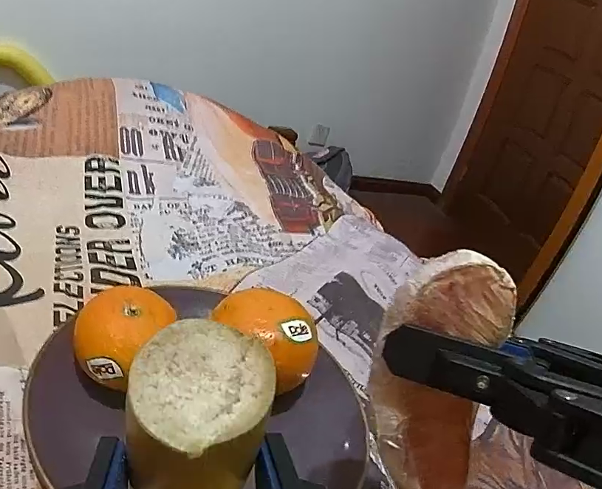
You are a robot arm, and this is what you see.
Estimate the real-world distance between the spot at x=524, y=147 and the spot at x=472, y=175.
35.8 centimetres

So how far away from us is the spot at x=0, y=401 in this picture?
19.1 centimetres

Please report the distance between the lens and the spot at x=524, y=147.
198.5 centimetres

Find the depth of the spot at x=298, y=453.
23.9 centimetres

